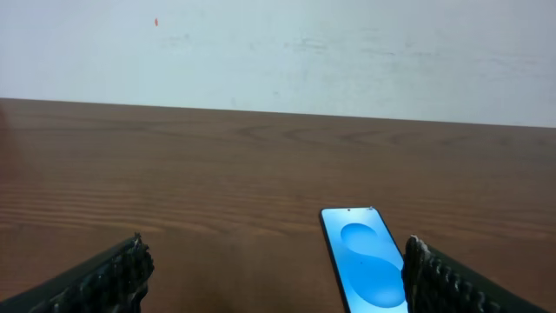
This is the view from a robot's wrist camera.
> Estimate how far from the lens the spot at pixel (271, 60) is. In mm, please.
568
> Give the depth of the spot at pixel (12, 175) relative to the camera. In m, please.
0.379
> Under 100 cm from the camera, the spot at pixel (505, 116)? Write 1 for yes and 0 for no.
1
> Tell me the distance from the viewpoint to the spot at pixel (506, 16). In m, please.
0.539
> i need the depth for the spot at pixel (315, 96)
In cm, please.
61.0
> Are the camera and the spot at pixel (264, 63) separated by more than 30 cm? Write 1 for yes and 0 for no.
1
